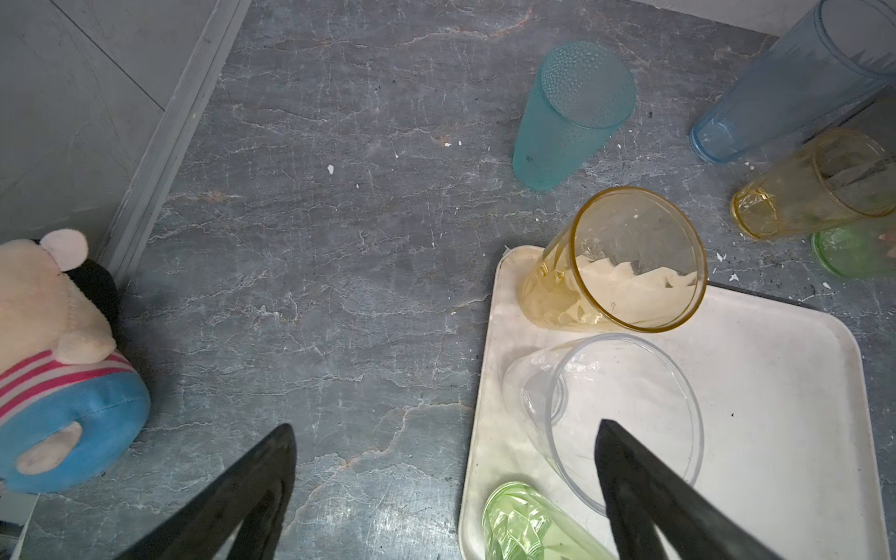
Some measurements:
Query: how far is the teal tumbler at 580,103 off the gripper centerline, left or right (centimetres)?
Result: About 10.3cm to the right, I think.
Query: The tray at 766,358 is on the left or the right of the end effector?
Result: Right, no doubt.
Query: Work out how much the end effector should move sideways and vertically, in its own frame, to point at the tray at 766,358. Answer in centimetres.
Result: Move 32.7cm to the right and 13.4cm down.
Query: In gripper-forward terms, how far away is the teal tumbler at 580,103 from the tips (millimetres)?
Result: The teal tumbler at 580,103: 208mm.
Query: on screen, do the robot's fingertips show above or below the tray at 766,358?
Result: The robot's fingertips appear below the tray at 766,358 in the frame.
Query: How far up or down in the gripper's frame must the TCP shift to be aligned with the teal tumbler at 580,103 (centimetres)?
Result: The gripper should go 8.4cm up.
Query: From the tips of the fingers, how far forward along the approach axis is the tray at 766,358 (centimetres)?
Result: Around 18.4cm to go.
